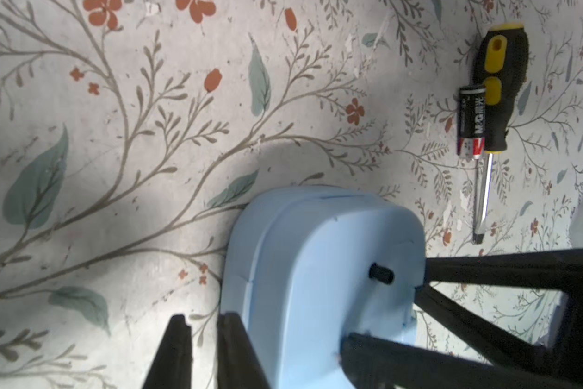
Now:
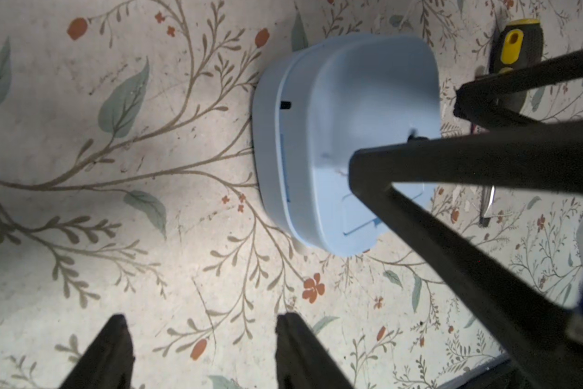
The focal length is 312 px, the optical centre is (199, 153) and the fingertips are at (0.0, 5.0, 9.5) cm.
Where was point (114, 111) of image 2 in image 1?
[24, 197]
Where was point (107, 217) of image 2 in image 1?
[28, 326]
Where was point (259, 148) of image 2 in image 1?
[220, 207]
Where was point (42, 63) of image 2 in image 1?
out of view
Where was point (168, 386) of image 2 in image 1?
out of view
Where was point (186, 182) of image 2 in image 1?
[130, 264]
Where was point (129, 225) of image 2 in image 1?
[59, 330]
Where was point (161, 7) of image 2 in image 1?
[78, 61]
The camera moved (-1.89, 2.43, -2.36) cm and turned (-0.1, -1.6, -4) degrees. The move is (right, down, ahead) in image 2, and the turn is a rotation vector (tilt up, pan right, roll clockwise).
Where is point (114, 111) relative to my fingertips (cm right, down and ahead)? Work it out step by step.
In image 1: (24, 197)
Lens distortion: small
Without the rotation = (24, 197) rotated by (0.1, 1.6, 4) degrees = (33, 184)
Shift in x = 33 - 114 = -81 px
Pixels from centre = 33 - 199 = -166 px
Depth = (focal length × move right - pixels from centre × move ahead) / shift = (312 × (-1.89) - (-166) × (-2.36)) / (-81) = (-589.68 - 391.76) / (-81) = -981.44 / (-81) = 12.1 cm
Right of the camera = (x - centre x) × depth / focal length = (114 - 199) × 12.1 / 312 = -3.3 cm
Down from the camera = (y - centre y) × depth / focal length = (111 - 153) × 12.1 / 312 = -1.6 cm
Offset = (right, down, depth) - fingertips = (-3.3, -1.6, 12.1) - (0.0, 5.0, 9.5) = (-3.3, -6.6, 2.6) cm
Between the fingers? no
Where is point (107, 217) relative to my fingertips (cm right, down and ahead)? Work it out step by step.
In image 1: (28, 326)
Lens distortion: small
Without the rotation = (28, 326) rotated by (0.1, 1.6, 4) degrees = (28, 311)
Shift in y = 311 - 217 = 94 px
Pixels from centre = 311 - 153 = 158 px
Depth = (focal length × move down - pixels from centre × move ahead) / shift = (312 × 2.43 - 158 × (-2.36)) / 94 = (758.16 - (-372.88)) / 94 = 1131.04 / 94 = 12.0 cm
Right of the camera ≈ -3.5 cm
Down from the camera ≈ 2.3 cm
Offset = (right, down, depth) - fingertips = (-3.5, 2.3, 12.0) - (0.0, 5.0, 9.5) = (-3.5, -2.7, 2.5) cm
Between the fingers? no
